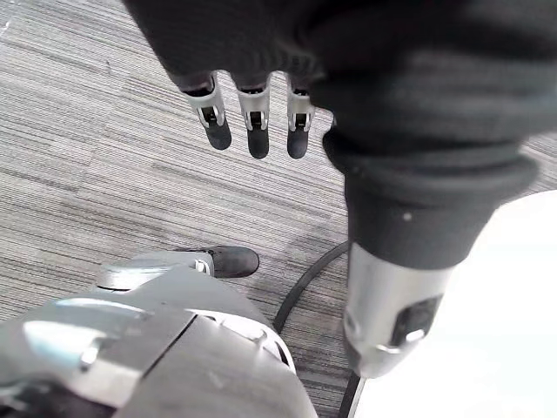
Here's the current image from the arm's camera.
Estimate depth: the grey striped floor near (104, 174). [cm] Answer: about 56.7 centimeters
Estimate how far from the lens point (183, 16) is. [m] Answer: about 0.060 meters
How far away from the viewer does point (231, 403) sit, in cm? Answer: about 8.7 centimeters
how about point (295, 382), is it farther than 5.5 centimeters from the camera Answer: yes
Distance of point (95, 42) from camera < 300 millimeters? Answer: no
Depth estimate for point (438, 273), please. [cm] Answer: about 6.3 centimeters
